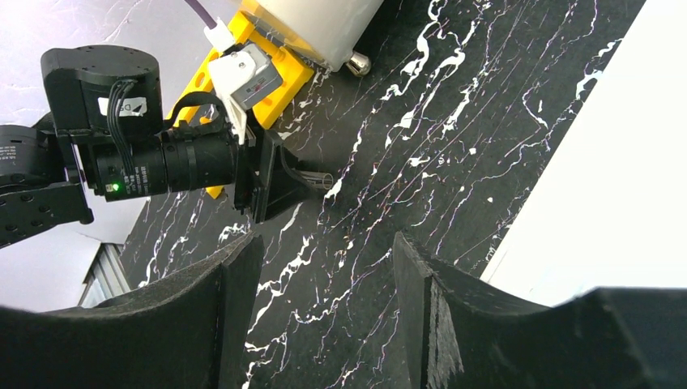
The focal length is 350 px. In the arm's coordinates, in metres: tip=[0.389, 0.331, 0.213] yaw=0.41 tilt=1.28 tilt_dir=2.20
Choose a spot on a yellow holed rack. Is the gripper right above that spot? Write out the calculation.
Yellow holed rack: pixel (294, 70)
Spot straight below the gripper: (464, 278)
Error right in the image ≈ -0.181 m
Error up in the image ≈ 0.281 m
Image right, in the arm's axes = (cos(yaw), sin(yaw)) = (cos(0.41), sin(0.41)) = (0.917, 0.399)
Image up, in the arm's axes = (-sin(yaw), cos(yaw)) = (-0.399, 0.917)
Move = error right * image right + error up * image up = -0.181 * (0.917, 0.399) + 0.281 * (-0.399, 0.917) = (-0.278, 0.185) m
Goal = tip + move = (0.389, 0.331) + (-0.278, 0.185) = (0.111, 0.516) m
Length of the move = sqrt((-0.278)^2 + 0.185^2) = 0.334 m
Lined up (within 0.02 m)? 0.334 >= 0.02, so no
